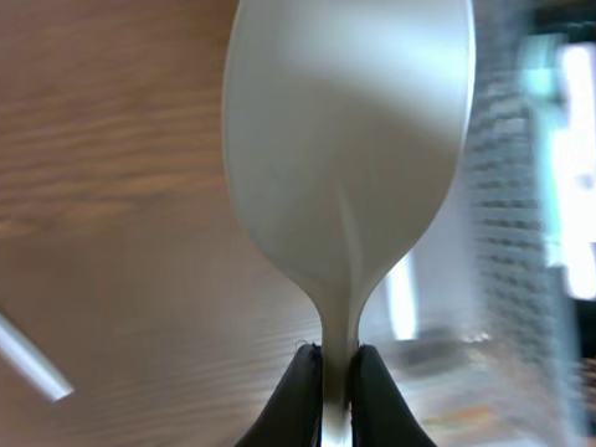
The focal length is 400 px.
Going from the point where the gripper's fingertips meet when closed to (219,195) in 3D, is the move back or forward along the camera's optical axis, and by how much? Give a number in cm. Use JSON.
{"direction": "forward", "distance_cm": 21.7}

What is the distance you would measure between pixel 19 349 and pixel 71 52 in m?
0.225

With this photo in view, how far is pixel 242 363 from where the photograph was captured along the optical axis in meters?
0.318

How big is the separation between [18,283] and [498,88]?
0.365 meters

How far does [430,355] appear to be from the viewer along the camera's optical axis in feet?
1.025

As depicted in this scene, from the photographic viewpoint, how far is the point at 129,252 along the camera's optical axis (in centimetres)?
31.5

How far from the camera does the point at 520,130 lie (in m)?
0.231

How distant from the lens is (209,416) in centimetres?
32.1

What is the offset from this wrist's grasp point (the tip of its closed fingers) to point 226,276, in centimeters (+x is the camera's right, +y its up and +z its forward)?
(-6.1, -0.6, 22.0)

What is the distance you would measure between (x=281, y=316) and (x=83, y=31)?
0.257 metres

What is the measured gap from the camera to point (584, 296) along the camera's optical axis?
0.998ft

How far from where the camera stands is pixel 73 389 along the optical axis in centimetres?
32.1

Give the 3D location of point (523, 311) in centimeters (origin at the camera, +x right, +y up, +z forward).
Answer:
(15.1, -5.9, 25.7)

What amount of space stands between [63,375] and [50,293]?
0.064 metres

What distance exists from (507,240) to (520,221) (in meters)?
0.025

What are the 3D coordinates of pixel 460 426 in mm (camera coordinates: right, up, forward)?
(132, -166, 316)

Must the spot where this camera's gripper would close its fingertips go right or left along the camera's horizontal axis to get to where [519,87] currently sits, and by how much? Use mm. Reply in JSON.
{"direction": "right", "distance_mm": 124}

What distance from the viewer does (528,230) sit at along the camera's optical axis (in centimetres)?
23.3

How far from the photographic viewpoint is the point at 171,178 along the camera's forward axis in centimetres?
31.2

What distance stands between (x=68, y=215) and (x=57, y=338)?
0.094 m

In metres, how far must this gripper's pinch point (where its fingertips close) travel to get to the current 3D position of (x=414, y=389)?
0.255

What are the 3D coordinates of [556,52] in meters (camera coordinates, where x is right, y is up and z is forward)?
(0.197, 0.130, 0.289)
